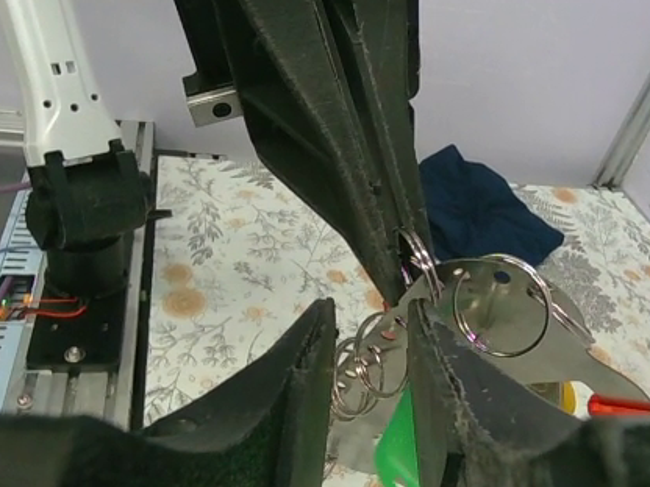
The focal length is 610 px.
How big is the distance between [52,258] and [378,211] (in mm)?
452

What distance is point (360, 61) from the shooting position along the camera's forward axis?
146mm

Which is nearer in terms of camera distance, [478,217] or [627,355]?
[627,355]

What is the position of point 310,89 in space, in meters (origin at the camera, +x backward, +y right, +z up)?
(-0.144, -0.003, 0.036)

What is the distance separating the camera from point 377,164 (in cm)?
15.2

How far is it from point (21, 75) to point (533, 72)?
0.665 metres

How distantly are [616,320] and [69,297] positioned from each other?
0.583 m

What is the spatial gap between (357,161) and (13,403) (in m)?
0.436

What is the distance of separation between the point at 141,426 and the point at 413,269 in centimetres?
40.9

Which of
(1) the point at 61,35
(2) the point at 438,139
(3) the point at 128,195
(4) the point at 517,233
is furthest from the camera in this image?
(2) the point at 438,139

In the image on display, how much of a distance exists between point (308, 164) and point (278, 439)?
119 mm

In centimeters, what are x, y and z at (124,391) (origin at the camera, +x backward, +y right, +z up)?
(-50.9, -16.1, -11.9)

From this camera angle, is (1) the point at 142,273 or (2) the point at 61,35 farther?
(1) the point at 142,273

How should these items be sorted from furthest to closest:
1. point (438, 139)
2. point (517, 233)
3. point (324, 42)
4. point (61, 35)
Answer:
point (438, 139) → point (517, 233) → point (61, 35) → point (324, 42)

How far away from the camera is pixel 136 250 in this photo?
2.064 feet

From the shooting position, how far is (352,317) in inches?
24.35

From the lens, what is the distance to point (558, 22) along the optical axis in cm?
80.9

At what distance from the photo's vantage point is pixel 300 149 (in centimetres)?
17.7

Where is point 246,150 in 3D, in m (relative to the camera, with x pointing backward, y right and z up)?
(-0.862, -0.108, 0.130)

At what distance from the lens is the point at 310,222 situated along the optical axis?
72.5 centimetres

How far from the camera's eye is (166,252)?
0.642 metres

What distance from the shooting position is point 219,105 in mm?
201

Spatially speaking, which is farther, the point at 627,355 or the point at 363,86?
the point at 627,355
